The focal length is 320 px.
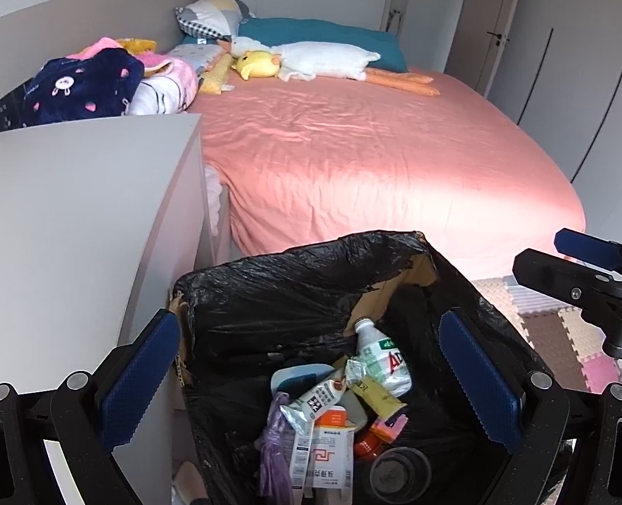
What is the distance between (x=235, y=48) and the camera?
1.345 m

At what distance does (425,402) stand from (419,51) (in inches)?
164.97

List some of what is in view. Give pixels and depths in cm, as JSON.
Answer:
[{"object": "salmon-pink sheet", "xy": [362, 150], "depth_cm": 93.9}, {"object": "black plastic bag", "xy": [311, 274], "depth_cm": 37.2}, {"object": "small yellow plush duck", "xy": [256, 64], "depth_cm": 124.1}, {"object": "crumpled silver snack wrapper", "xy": [316, 401], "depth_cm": 37.3}, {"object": "dark round lid", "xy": [399, 473], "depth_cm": 35.9}, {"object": "plain white cabinet", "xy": [52, 222], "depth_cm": 22.6}]

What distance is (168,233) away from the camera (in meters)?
0.291

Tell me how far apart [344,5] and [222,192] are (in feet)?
8.137

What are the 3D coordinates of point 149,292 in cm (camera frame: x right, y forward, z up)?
(-13.1, 23.5, -3.4)

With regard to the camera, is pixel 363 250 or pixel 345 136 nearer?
pixel 363 250

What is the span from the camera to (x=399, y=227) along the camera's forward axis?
0.935 m

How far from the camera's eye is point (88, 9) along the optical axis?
54.9 cm

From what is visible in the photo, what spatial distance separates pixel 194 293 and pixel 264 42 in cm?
160.1

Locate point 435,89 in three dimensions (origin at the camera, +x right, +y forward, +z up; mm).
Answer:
(644, 1390, 827)

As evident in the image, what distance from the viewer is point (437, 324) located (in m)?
0.403

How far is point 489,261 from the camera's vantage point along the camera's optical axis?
1089mm

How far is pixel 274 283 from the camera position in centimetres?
35.8

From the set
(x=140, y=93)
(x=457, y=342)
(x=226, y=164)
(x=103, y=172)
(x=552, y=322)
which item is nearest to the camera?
(x=457, y=342)

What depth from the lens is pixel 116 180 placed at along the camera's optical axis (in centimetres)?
27.8

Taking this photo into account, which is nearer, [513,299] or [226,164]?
[226,164]

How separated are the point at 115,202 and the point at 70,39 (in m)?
0.752
